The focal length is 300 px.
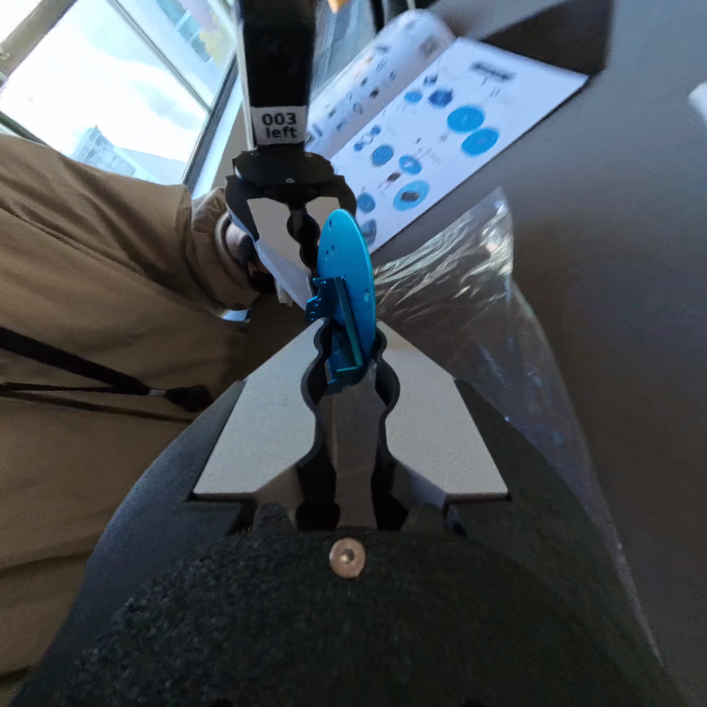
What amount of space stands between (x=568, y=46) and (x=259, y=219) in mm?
353

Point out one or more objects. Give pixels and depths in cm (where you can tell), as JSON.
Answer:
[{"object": "blue bracket", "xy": [319, 302], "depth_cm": 14.8}, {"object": "dark table", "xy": [631, 267], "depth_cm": 19.3}, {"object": "printed sheet", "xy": [440, 130], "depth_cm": 33.4}, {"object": "clear plastic bag", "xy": [478, 291]}]

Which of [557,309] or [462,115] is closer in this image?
[557,309]

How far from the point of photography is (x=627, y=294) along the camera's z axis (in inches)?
7.44

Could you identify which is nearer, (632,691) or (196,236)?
(632,691)

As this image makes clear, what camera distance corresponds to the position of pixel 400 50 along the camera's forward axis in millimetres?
401

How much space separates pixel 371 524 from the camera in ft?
0.716

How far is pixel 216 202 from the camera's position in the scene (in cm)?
32.6

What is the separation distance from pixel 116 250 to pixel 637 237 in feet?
1.517

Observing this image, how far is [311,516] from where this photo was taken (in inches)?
9.43

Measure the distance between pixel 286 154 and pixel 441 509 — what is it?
0.261 m

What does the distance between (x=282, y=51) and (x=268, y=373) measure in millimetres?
199

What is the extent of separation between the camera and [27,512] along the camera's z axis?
0.216m

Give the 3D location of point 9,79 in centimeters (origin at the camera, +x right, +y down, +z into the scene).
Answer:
(-159.7, -127.1, 137.7)

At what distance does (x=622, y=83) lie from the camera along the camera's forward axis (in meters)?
0.244

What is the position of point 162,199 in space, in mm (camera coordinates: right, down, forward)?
(-221, -178, 344)

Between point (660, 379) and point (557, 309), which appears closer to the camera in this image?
point (660, 379)

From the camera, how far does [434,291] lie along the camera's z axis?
0.855 feet
